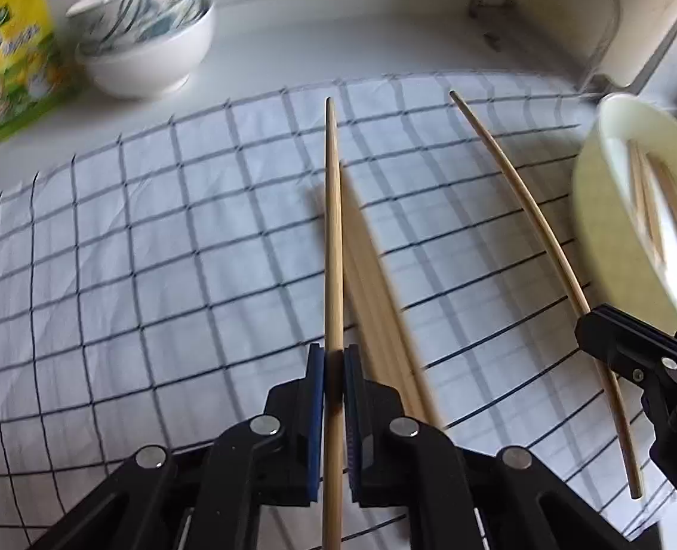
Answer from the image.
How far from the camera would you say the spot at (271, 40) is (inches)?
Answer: 13.6in
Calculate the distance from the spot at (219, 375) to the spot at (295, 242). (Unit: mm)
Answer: 97mm
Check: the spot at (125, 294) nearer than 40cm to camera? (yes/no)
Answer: yes
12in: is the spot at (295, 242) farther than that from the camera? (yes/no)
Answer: no
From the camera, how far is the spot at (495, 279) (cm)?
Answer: 23.8cm
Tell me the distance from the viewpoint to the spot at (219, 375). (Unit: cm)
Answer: 19.7cm
